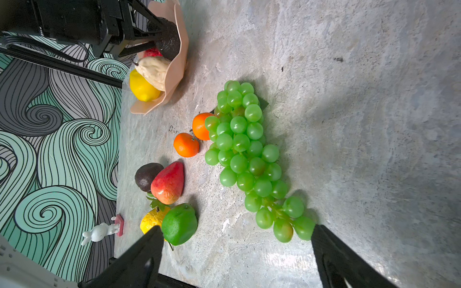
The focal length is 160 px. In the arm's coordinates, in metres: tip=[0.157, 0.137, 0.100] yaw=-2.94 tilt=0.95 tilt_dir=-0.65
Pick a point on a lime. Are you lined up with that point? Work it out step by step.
Lime: at (180, 220)
Spot straight below the gripper: (292, 211)
Error right in the picture ≈ -0.173 m
Error up in the picture ≈ -0.031 m
Picture right, in the arm's axes = (cos(yaw), sin(yaw)) = (cos(-2.94), sin(-2.94)) = (-0.980, -0.200)
Picture up, in the arm's axes = (-sin(yaw), cos(yaw)) = (0.200, -0.980)
Move = error right × picture right + error up × picture up = -0.173 × (-0.980, -0.200) + (-0.031) × (0.200, -0.980) = (0.163, 0.065) m
New position = tip + move = (0.157, 0.137) + (0.163, 0.065) = (0.320, 0.202) m
Distance to move = √(0.163² + 0.065²) = 0.175 m
Lined up (within 0.02 m)? 0.175 ≥ 0.02, so no
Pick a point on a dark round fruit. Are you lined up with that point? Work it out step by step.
Dark round fruit: at (146, 173)
Spot straight below the gripper: (292, 211)
Error right in the picture ≈ -0.290 m
Error up in the picture ≈ 0.037 m
Picture right, in the arm's axes = (cos(yaw), sin(yaw)) = (cos(-2.94), sin(-2.94)) = (-0.980, -0.200)
Picture up, in the arm's axes = (-sin(yaw), cos(yaw)) = (0.200, -0.980)
Move = error right × picture right + error up × picture up = -0.290 × (-0.980, -0.200) + 0.037 × (0.200, -0.980) = (0.292, 0.022) m
New position = tip + move = (0.157, 0.137) + (0.292, 0.022) = (0.449, 0.159) m
Distance to move = √(0.292² + 0.022²) = 0.293 m
Lined up (within 0.02 m)? 0.293 ≥ 0.02, so no
